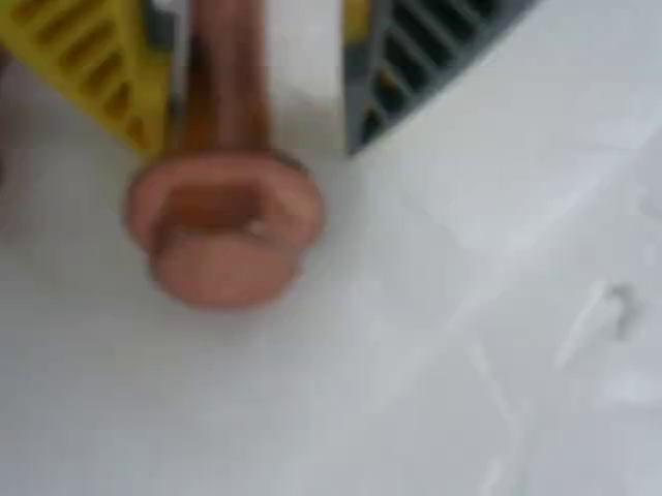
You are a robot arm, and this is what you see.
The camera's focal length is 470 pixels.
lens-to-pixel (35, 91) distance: 0.11 meters
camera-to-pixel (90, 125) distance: 0.11 meters
